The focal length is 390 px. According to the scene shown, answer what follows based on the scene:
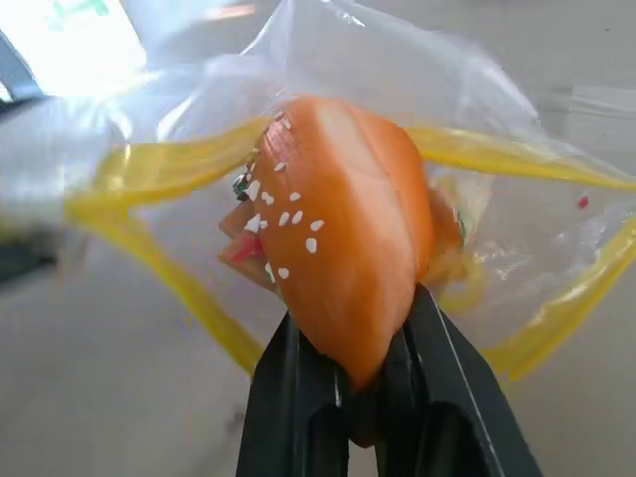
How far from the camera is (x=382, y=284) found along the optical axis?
0.06 metres

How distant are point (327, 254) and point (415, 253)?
0.055 feet

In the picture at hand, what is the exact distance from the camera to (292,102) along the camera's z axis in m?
0.08

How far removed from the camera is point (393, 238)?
6.3cm

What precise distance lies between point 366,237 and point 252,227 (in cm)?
2.3

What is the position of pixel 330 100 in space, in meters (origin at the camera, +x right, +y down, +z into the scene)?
(0.003, -0.027, 0.076)

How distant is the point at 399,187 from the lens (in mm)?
71

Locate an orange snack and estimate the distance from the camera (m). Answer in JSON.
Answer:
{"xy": [343, 267], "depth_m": 0.060}

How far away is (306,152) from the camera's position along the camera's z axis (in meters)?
0.07

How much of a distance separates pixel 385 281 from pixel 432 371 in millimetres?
15

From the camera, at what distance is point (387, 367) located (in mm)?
61

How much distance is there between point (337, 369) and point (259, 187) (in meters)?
0.04

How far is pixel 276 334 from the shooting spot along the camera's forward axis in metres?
0.07

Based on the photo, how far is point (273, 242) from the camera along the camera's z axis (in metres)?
0.07

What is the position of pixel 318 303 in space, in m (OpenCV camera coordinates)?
(0.001, 0.010, 0.061)
